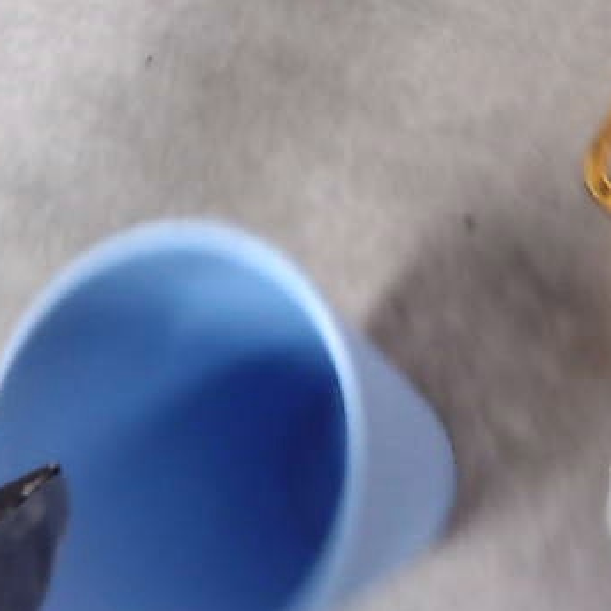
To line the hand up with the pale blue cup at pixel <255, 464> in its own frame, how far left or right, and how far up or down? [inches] 1.2 left / 1.8 down
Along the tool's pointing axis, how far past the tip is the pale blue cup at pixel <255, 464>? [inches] 3.8
